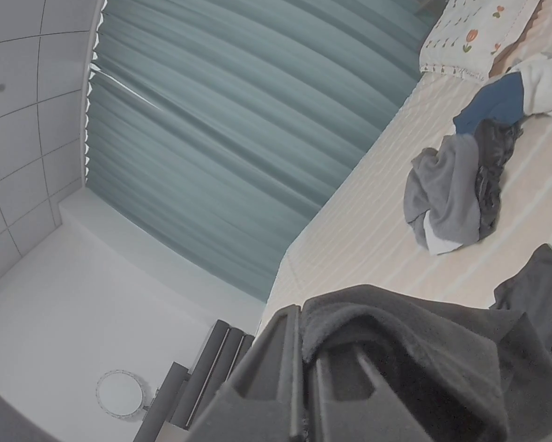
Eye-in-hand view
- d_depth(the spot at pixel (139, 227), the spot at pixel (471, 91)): 7.8 feet
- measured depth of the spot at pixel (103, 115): 6.7 feet
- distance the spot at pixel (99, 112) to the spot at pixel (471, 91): 9.7 feet
